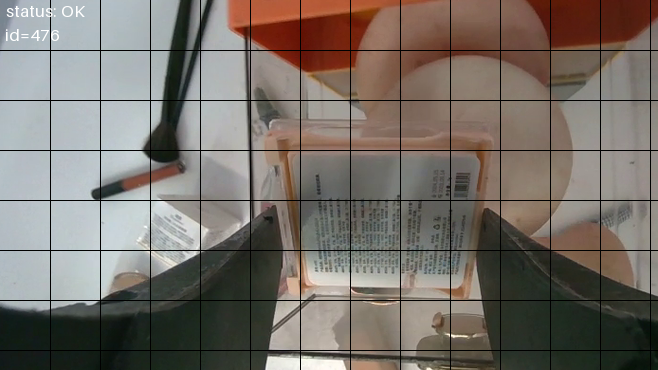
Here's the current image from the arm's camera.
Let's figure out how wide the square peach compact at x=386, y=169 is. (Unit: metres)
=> 0.064
